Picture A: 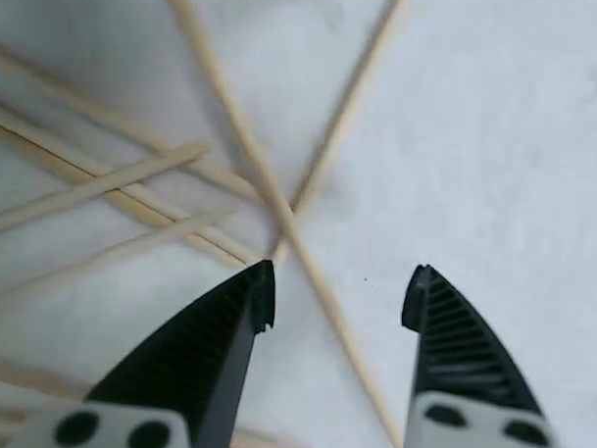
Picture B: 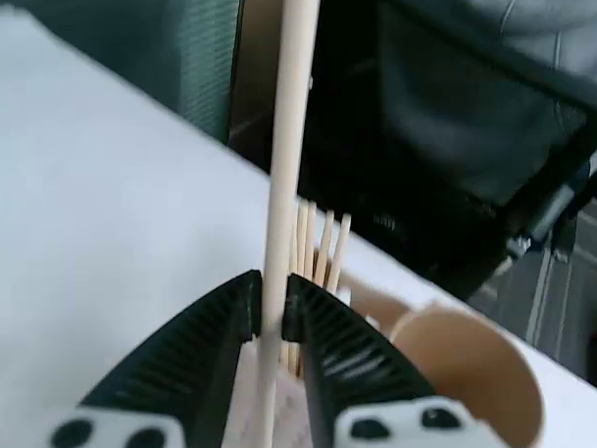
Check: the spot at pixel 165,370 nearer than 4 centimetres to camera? No
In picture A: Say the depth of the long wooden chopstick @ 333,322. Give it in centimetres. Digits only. 16.7
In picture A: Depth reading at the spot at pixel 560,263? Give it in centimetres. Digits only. 16.2
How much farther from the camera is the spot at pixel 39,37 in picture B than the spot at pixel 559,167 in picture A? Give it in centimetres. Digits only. 45.9
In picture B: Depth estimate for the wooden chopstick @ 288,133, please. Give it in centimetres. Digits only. 10.6
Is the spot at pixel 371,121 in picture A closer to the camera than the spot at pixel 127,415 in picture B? No
